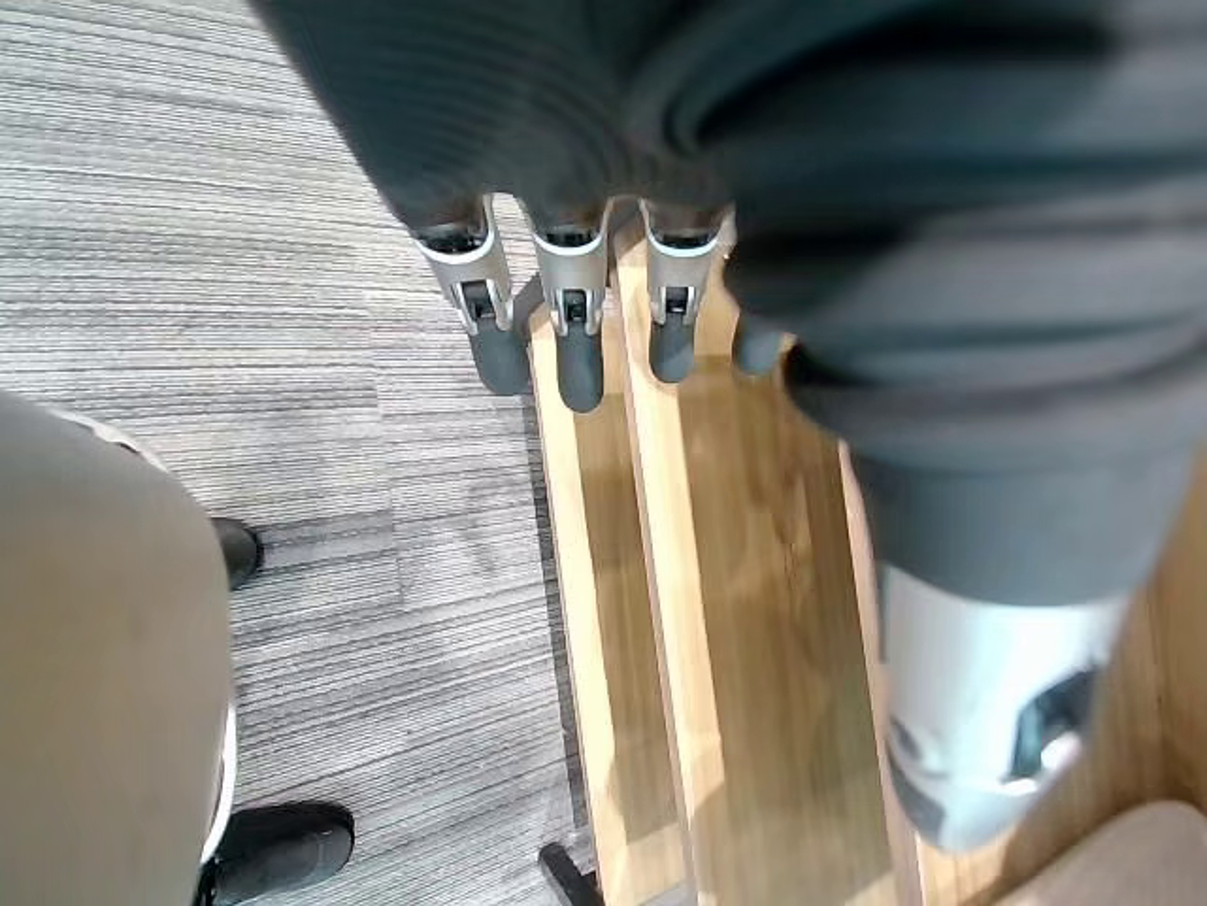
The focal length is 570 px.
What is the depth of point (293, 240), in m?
0.524
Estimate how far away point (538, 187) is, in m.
0.090
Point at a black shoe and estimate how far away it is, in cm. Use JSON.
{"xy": [240, 542], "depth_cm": 47.0}
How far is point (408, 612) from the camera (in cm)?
54.5
